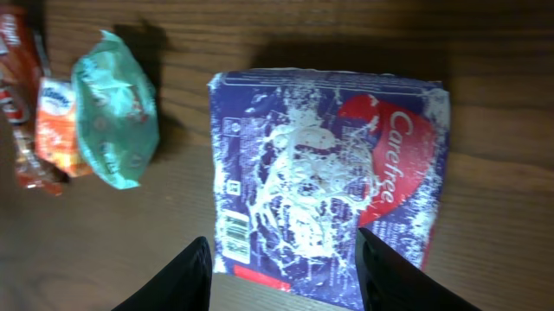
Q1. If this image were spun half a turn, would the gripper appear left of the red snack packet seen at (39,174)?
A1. yes

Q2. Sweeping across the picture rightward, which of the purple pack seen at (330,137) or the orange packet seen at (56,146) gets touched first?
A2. the orange packet

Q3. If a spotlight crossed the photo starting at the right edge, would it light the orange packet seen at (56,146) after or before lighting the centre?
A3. after

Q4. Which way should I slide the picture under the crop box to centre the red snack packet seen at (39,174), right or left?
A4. right

